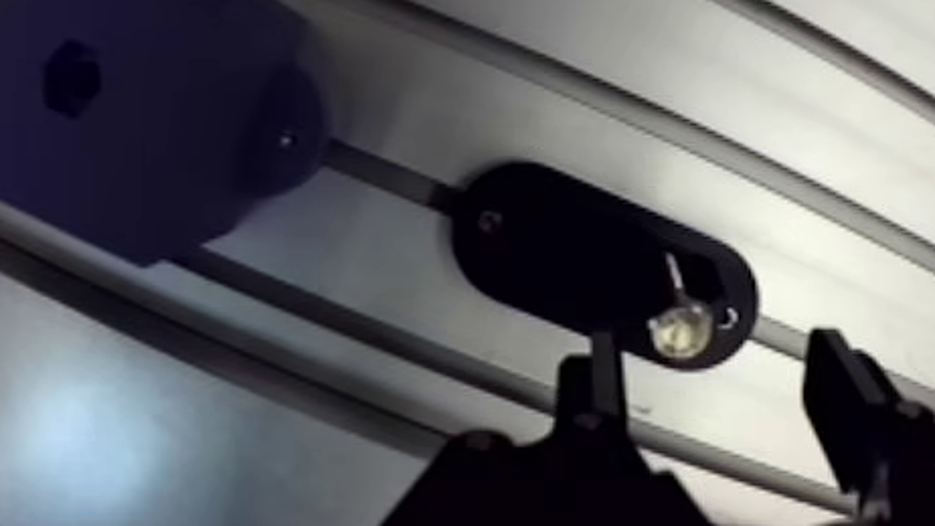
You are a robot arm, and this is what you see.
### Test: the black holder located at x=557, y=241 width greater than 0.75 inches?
Yes.

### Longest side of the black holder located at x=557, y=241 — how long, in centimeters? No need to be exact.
11 centimeters.

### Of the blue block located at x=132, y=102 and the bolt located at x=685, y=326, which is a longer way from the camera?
The bolt.

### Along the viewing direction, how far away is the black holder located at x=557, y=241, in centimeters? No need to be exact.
24 centimeters.

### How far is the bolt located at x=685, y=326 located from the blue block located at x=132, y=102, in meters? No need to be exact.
0.17 meters.

